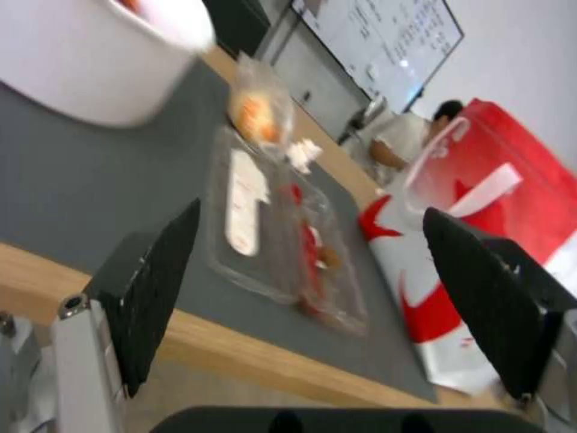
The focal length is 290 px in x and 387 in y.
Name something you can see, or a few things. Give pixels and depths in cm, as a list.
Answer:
- tray [282,235]: 35.5 cm

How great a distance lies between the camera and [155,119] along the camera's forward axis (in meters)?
0.316

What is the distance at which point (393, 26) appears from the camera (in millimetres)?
2868

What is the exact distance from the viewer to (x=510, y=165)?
386mm

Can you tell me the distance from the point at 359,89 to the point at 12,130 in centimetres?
340.3

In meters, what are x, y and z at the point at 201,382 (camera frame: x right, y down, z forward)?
(-0.068, 0.097, 0.227)

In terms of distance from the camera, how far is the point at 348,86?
327.9 centimetres

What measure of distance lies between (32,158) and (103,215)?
5.1cm

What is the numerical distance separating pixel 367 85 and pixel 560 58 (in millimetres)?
1942

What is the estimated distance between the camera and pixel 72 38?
0.187 m

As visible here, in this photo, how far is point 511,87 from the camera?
3078 mm

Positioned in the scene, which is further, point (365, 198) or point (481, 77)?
point (481, 77)

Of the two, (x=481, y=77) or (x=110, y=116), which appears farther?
(x=481, y=77)

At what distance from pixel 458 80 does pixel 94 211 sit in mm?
3585

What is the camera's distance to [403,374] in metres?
0.400

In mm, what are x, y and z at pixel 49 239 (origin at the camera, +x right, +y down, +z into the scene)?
(-147, 10, 178)

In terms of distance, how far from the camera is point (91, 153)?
0.232 metres

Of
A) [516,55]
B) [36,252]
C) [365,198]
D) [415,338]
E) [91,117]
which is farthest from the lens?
[516,55]
